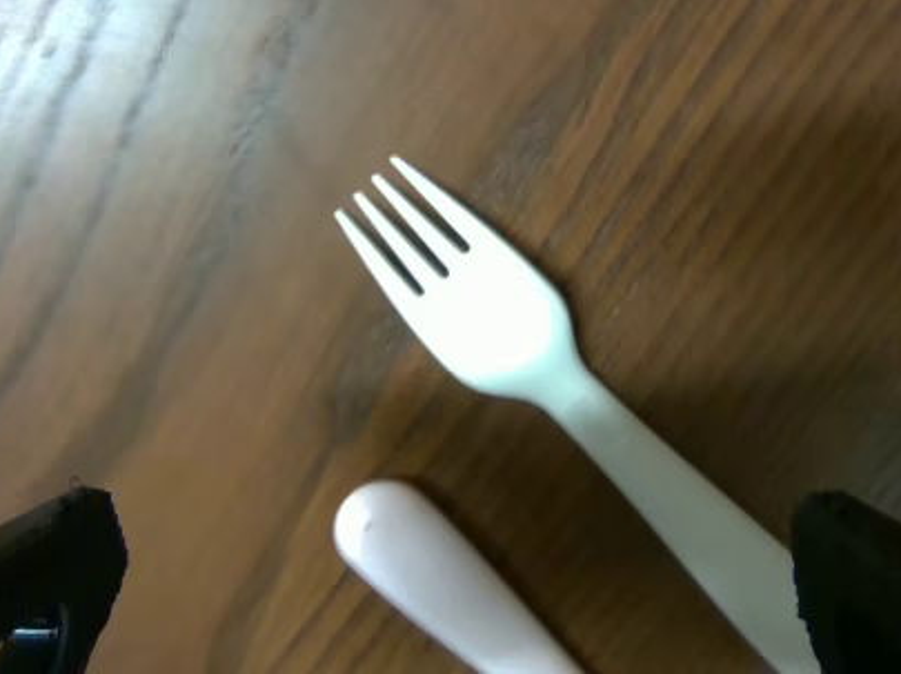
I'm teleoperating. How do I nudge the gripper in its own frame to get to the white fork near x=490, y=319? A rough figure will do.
Right: 0.01 m, then up: 0.00 m, then forward: 0.06 m
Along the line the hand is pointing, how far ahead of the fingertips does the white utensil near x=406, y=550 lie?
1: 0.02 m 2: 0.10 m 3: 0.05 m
3
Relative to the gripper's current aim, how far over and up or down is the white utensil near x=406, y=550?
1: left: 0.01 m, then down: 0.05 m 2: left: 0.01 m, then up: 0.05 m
1
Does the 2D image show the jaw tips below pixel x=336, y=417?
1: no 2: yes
2
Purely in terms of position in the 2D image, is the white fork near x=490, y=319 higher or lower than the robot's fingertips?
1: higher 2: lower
1
